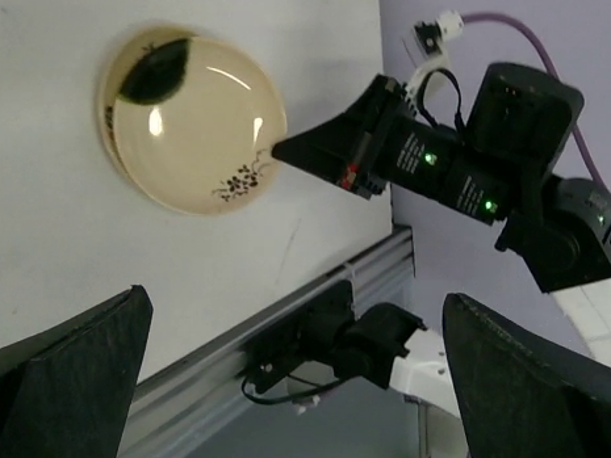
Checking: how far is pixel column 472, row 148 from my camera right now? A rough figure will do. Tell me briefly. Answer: Estimated at 392 mm.
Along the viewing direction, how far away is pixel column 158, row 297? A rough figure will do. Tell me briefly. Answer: 482 mm.
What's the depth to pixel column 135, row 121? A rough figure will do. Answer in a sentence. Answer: It's roughly 441 mm from the lens.
